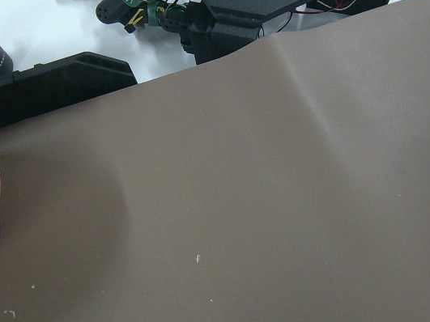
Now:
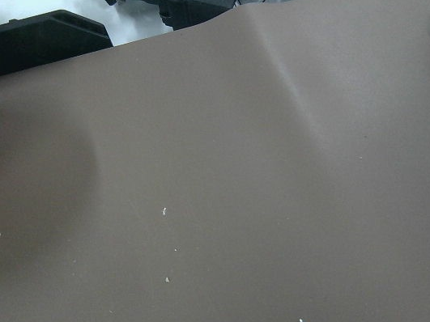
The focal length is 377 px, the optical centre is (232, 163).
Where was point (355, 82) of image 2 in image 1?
[388, 113]
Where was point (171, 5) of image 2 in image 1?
[193, 35]
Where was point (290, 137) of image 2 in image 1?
[324, 175]
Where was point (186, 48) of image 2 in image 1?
[212, 83]
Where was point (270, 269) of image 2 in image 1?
[311, 320]
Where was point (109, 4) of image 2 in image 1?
[129, 32]
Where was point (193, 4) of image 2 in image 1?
[217, 36]
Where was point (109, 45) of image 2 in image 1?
[134, 83]
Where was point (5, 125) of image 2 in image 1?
[33, 171]
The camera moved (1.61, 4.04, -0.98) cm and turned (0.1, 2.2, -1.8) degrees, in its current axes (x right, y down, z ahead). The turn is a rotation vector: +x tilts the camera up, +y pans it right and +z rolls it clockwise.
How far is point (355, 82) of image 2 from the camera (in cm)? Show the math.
In image 1: (388, 113)
Lens distortion: small
Corrected for the turn = (388, 113) rotated by (-0.1, -2.2, 1.8) degrees = (373, 119)
Disparity in y = 119 - 82 = 37 px
Pixels from centre = 119 - 163 = -44 px
Depth = (focal length * move down - pixels from centre * move ahead) / disparity = (377 * 4.04 - (-44) * (-0.98)) / 37 = (1523.08 - 43.12) / 37 = 1479.96 / 37 = 40.0 cm
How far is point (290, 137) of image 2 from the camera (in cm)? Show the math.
In image 1: (324, 175)
Lens distortion: small
Corrected for the turn = (324, 175) rotated by (-0.1, -2.2, 1.8) degrees = (308, 178)
Disparity in y = 178 - 137 = 41 px
Pixels from centre = 178 - 163 = 15 px
Depth = (focal length * move down - pixels from centre * move ahead) / disparity = (377 * 4.04 - 15 * (-0.98)) / 41 = (1523.08 - (-14.7)) / 41 = 1537.78 / 41 = 37.5 cm
